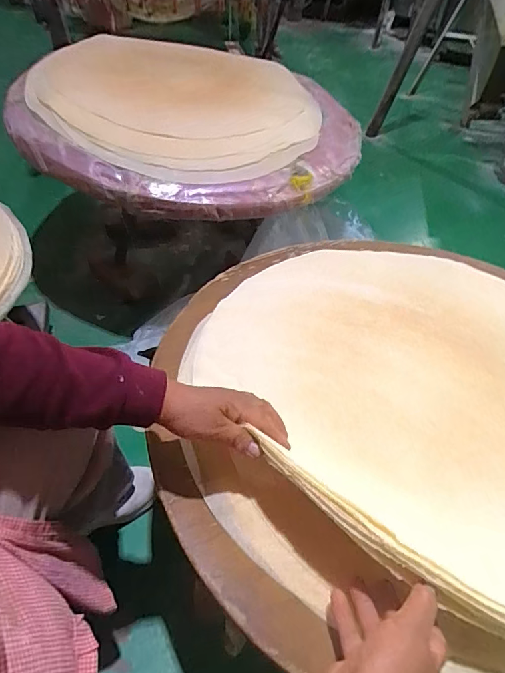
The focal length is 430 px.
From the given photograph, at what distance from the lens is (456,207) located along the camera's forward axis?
5.789 feet

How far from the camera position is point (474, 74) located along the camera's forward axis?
1.97 meters

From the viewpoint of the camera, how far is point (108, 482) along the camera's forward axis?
0.70 meters

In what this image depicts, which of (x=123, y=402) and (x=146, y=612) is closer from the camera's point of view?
(x=123, y=402)

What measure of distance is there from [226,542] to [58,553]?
20.9 cm

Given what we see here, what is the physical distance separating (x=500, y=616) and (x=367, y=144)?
6.296ft

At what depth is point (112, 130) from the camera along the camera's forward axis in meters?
0.86

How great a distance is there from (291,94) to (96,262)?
0.72 meters

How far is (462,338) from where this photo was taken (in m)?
0.65

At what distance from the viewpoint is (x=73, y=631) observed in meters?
0.40

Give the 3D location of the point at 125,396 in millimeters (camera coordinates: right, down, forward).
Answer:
(-120, 57, 405)

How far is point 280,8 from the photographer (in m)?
1.13

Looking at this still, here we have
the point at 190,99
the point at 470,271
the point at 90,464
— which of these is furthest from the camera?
the point at 190,99

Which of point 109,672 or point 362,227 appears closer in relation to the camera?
point 109,672

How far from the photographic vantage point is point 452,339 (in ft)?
2.12

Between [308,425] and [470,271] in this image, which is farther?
[470,271]

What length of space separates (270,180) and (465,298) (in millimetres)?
431

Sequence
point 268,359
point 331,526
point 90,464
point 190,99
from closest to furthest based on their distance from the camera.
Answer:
point 331,526 → point 90,464 → point 268,359 → point 190,99

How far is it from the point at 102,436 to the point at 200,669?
42.0cm

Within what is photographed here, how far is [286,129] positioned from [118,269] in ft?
2.09

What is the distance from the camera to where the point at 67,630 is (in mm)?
393

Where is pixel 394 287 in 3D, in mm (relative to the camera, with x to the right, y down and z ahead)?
(238, -82, 723)

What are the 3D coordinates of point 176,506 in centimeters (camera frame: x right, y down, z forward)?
(-8.5, 19.0, 47.9)
